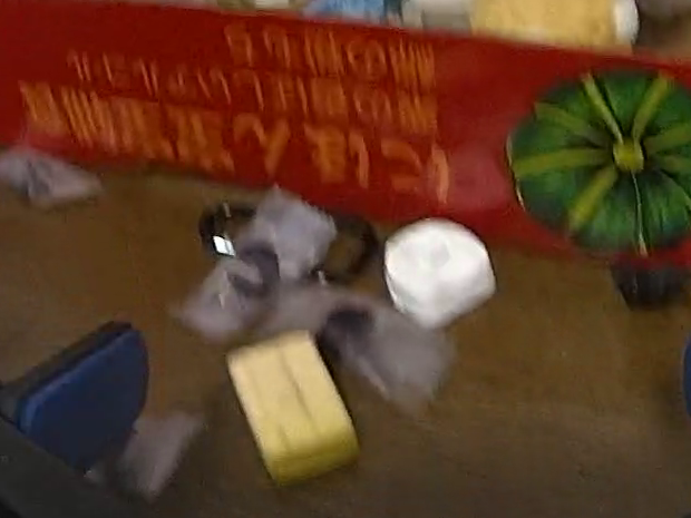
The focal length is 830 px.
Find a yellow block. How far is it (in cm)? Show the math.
Position in the image: (283, 384)
Edge pixels: (249, 424), (336, 388)
Apparent size = √((336 − 249)² + (424 − 388)²) = 94 px
Physical size ≈ 2.2 cm
Depth = focal length × physical size / apparent size = 830 × 2.2 / 94 = 19.4 cm
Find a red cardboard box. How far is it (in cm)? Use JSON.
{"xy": [642, 158], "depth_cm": 20.3}
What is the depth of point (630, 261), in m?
0.224
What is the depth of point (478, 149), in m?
0.217
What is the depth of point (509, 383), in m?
0.199
